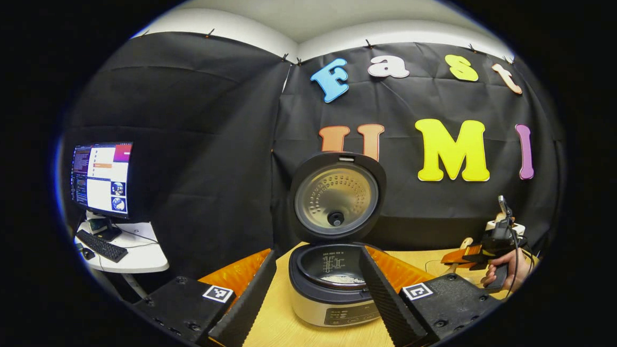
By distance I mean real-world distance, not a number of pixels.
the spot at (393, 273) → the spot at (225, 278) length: 113 mm
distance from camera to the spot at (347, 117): 777 mm
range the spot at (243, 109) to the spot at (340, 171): 744 mm
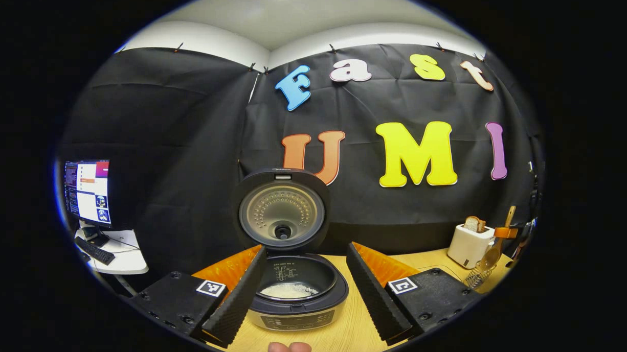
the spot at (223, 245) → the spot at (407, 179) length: 963 mm
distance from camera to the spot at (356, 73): 658 mm
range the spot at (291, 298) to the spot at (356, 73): 983 mm
